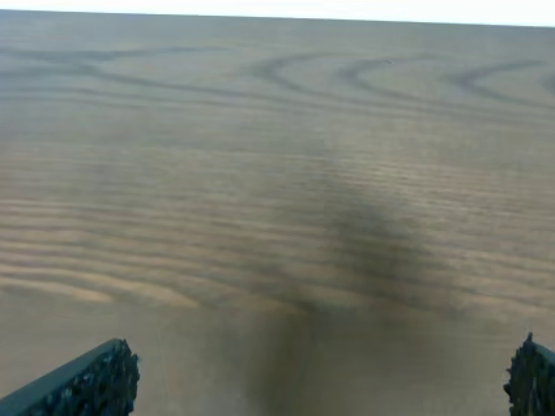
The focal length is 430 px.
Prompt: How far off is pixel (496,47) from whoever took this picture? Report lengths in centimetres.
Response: 42.6

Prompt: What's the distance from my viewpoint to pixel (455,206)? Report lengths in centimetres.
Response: 31.7

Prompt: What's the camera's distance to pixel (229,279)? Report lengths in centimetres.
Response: 30.1

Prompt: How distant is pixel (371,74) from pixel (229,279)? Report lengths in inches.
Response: 9.8

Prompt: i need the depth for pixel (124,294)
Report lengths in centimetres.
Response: 30.4

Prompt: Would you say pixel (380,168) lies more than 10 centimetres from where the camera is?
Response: Yes.

